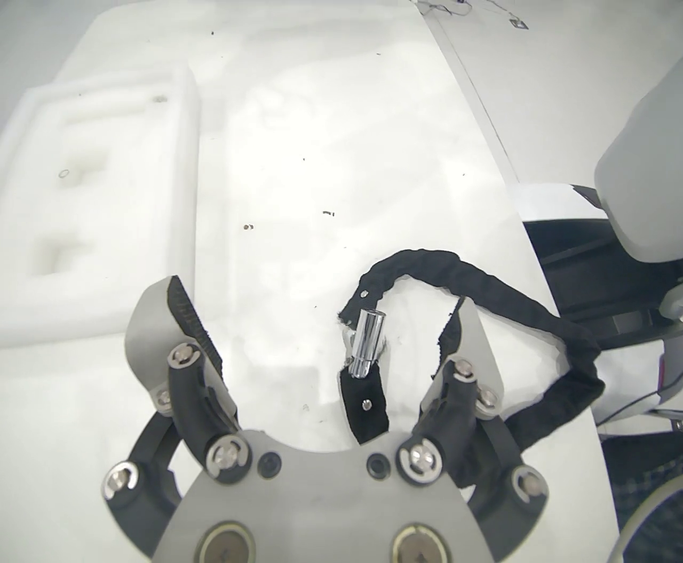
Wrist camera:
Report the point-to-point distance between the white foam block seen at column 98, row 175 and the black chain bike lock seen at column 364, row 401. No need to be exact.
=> 32 centimeters
